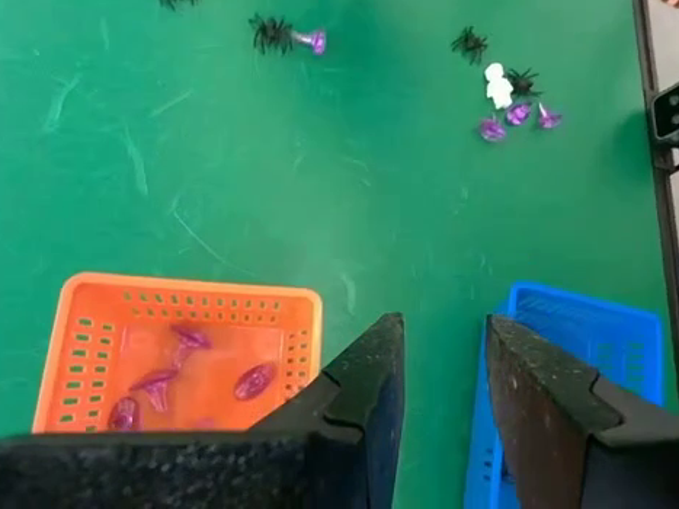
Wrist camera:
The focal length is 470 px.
Which way, right or left, is the wrong direction to pan the camera to centre the orange tray at pixel 114,343?
=> Right.
Moving sideways at a steady speed, the blue tray at pixel 605,332 would exit the picture quickest by heading which way, left or right?
=> Right.
From the camera's view, to which side is the tiny dark trinket at pixel 468,44 displaced from the gripper, right or left?
=> Right.
